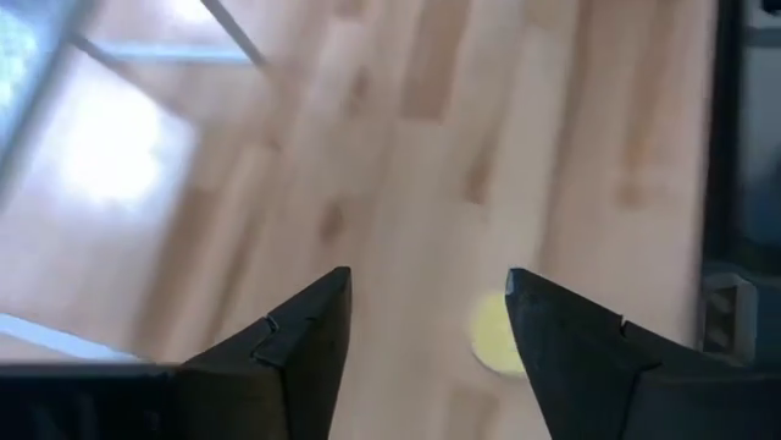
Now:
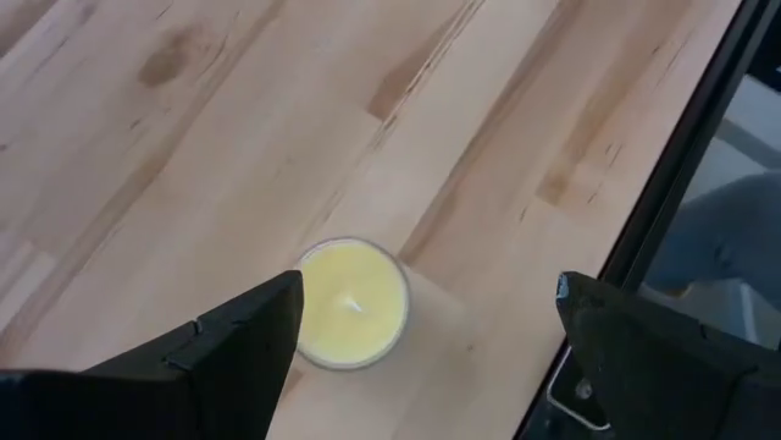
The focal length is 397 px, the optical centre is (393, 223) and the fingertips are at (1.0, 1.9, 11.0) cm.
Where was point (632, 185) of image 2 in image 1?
[688, 166]
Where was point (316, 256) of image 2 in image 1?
[478, 309]
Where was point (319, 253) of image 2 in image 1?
[476, 309]
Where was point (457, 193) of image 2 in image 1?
[553, 228]
